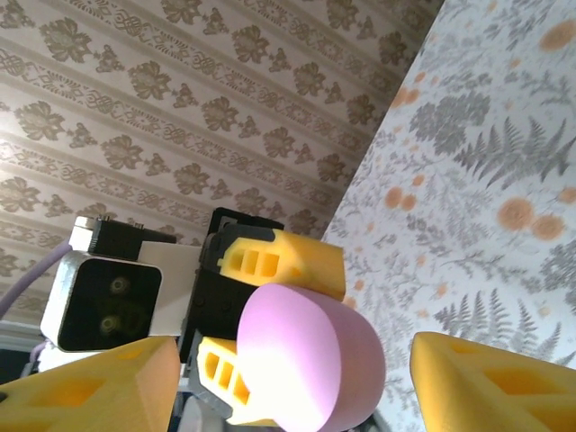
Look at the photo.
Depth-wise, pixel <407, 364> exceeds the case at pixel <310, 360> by 38.5 centimetres.
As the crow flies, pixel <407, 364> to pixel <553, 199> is 27.3 centimetres.
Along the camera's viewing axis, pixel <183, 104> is 65.8 centimetres out.
